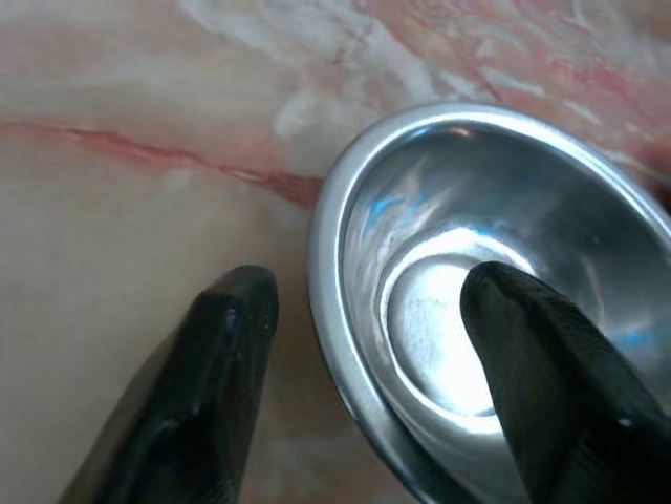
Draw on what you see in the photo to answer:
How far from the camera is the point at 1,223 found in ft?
0.394

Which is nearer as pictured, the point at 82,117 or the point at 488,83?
the point at 82,117

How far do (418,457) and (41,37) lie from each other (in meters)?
0.186

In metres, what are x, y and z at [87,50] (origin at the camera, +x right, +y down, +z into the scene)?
(-0.093, -0.075, 0.158)

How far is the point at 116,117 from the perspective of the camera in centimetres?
14.8

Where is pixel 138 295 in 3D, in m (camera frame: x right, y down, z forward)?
(-0.056, 0.012, 0.120)

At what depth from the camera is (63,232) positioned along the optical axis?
0.123 meters

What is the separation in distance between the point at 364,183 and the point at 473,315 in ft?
0.141

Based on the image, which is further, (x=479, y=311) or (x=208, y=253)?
(x=208, y=253)

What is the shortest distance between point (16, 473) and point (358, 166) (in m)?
0.105

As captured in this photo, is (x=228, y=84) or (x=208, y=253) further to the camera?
(x=228, y=84)

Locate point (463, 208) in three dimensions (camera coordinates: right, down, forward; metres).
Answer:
(0.044, -0.016, 0.151)

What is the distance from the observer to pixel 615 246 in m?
0.142

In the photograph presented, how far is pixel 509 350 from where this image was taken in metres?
0.081

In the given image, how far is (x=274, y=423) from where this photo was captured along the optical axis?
11.3cm

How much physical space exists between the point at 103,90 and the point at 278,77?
0.217 ft

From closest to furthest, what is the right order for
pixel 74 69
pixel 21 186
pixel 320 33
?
pixel 21 186
pixel 74 69
pixel 320 33

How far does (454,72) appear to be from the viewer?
8.39 inches

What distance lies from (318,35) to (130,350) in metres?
0.159

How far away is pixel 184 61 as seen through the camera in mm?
168

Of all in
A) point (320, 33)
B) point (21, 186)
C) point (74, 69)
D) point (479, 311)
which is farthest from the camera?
point (320, 33)

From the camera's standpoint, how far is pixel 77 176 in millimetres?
133

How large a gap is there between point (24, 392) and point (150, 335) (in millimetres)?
30
